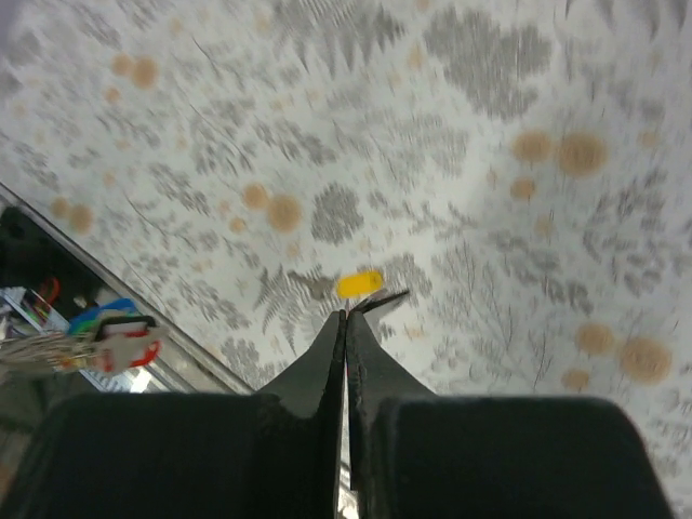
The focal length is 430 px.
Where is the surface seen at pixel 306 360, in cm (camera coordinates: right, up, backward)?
(-1.0, -2.2, -9.6)

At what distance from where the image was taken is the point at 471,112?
39.5 centimetres

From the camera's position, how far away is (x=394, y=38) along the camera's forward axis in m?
0.419

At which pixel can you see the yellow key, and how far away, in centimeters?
(359, 283), 42.4 centimeters

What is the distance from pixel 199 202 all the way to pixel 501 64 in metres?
0.348

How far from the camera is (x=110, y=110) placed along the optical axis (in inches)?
20.88

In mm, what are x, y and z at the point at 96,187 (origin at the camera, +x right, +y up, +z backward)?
(-323, 98, -536)

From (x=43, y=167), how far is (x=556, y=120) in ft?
2.057

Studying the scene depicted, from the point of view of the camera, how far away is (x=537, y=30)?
1.243 feet

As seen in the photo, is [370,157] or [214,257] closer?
[370,157]

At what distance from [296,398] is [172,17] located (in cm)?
57.4

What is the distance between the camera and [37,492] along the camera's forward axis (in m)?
0.030

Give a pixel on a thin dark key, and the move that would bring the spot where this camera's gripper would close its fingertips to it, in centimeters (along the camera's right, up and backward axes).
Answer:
(382, 302), offset (3.3, -1.9, -26.9)

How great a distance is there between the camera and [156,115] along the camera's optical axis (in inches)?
20.00

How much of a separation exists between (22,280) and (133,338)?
0.371m

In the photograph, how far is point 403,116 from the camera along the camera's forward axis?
0.415 m

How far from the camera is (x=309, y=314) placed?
44.3 cm

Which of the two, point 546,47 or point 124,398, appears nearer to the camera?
point 124,398

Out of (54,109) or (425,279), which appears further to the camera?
(54,109)
